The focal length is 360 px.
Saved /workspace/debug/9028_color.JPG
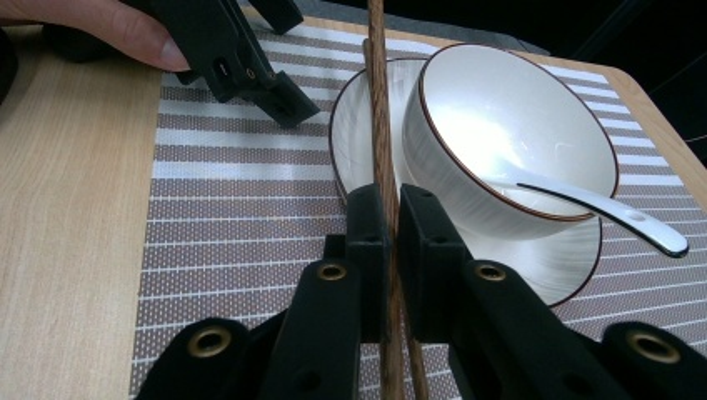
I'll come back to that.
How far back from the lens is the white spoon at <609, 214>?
15.4 centimetres.
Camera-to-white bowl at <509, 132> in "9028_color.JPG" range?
21.9 centimetres.
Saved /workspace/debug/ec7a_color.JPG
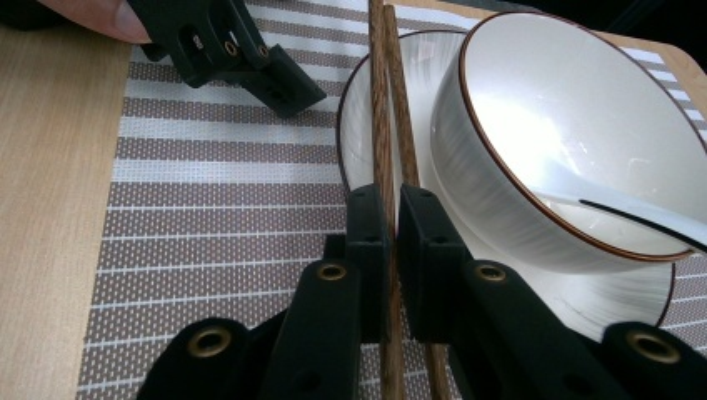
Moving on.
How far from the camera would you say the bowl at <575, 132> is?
17.2 centimetres.
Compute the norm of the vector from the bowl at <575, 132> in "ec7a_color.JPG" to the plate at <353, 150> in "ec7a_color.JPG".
10.7 centimetres.
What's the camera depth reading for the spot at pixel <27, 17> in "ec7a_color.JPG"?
16.2 centimetres.
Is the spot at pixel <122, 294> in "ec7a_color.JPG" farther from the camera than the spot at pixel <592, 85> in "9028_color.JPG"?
No.
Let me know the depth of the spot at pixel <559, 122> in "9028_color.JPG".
21.0 centimetres.
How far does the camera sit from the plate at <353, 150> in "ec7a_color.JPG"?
16.6 centimetres.
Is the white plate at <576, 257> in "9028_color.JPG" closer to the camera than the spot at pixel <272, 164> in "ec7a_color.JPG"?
No.
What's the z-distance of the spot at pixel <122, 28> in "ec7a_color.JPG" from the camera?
13.4 centimetres.
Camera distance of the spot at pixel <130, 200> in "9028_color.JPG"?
17.7 centimetres.
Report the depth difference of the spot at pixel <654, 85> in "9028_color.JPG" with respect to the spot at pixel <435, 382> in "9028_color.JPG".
94.0 centimetres.
